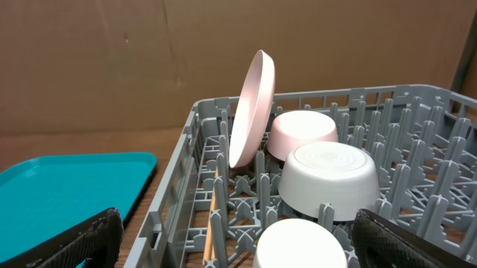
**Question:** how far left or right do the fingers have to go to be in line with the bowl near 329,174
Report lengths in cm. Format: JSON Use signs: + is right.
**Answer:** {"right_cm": 9.4}

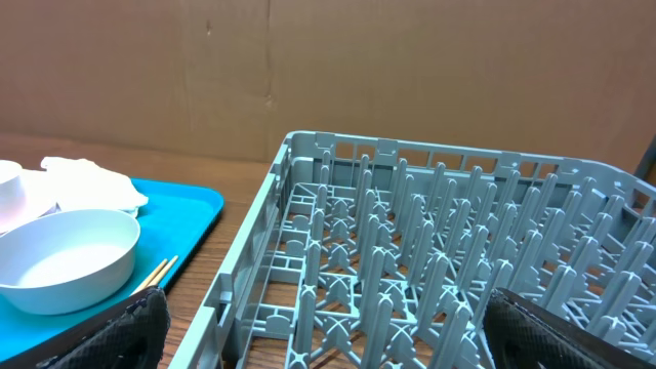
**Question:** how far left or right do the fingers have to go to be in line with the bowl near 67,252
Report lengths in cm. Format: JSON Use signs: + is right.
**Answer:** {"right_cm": -27.1}

